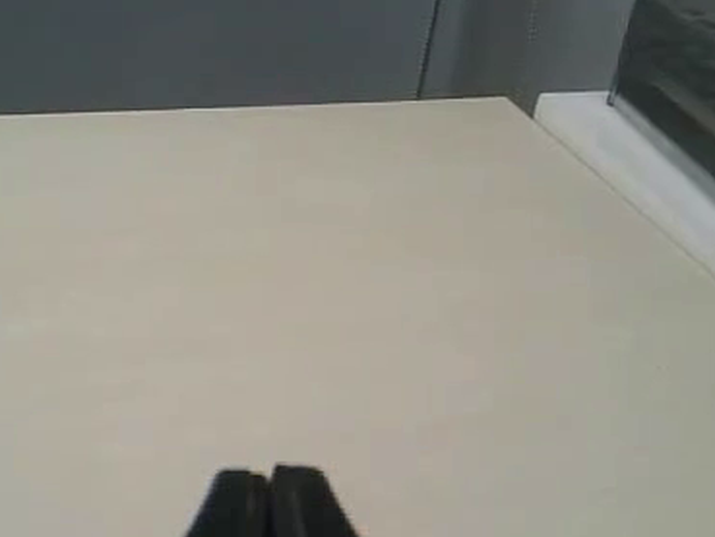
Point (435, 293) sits 50.3 cm from the camera.
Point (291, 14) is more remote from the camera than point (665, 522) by 56.6 cm.
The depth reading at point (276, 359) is 44.1 cm.
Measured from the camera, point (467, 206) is 59.0 cm away.
